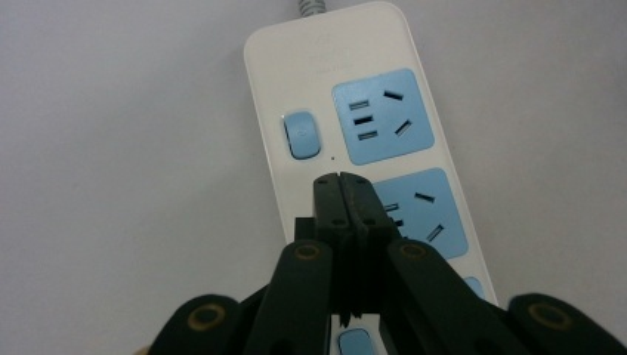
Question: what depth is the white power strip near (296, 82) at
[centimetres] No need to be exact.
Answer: approximately 13 cm

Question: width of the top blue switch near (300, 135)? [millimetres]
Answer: approximately 12 mm

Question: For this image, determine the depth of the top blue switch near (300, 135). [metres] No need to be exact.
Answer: approximately 0.13 m

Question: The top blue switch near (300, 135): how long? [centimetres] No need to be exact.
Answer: approximately 2 cm

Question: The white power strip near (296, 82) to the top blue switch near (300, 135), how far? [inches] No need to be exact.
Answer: approximately 1 in

